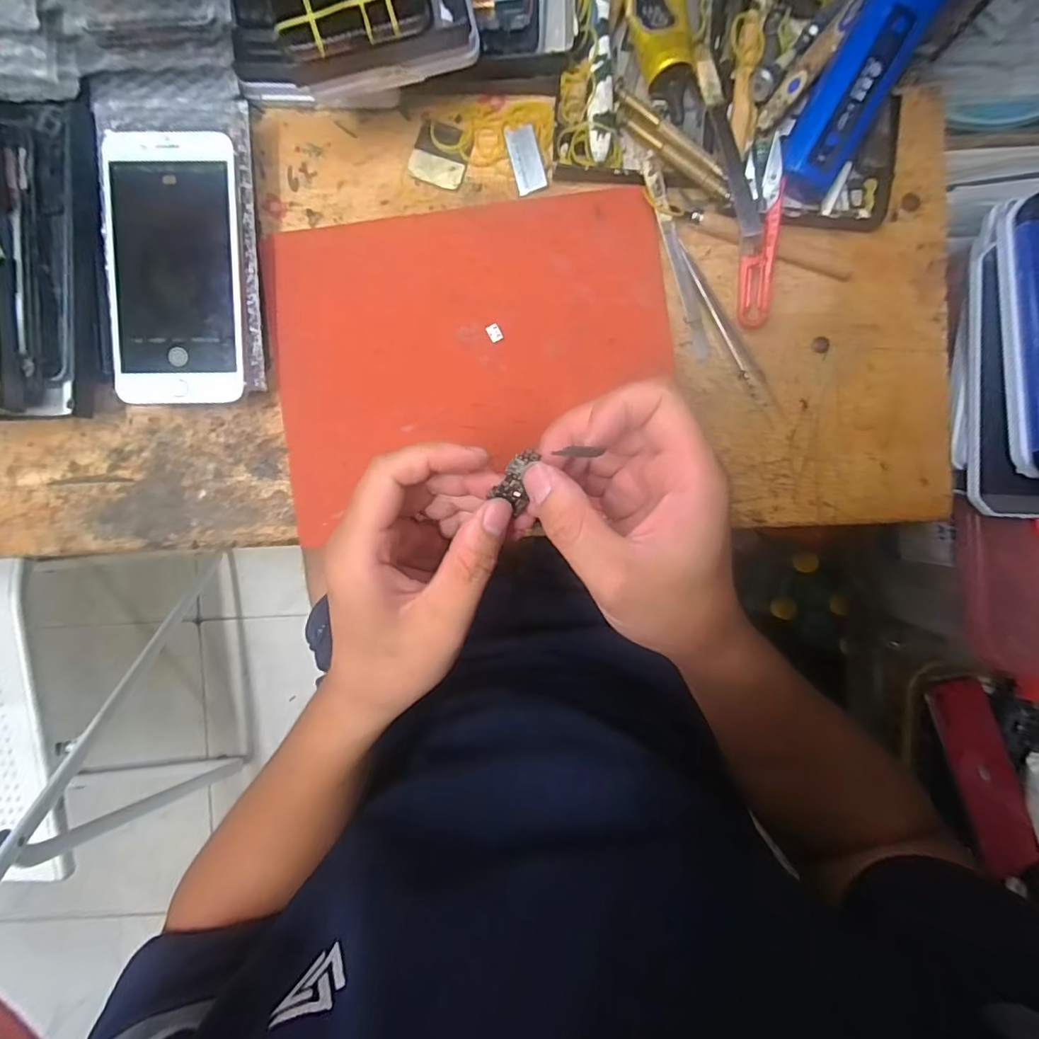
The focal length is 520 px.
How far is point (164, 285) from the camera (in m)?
0.31
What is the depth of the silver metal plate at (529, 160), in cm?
34.1
